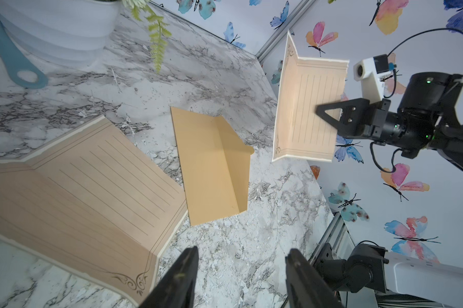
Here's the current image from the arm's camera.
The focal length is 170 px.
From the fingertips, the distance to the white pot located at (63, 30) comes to 29.8 centimeters.
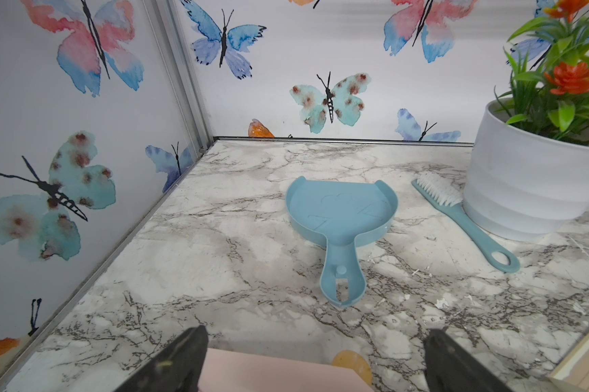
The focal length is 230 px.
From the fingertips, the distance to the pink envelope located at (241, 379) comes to 10.9 centimeters.
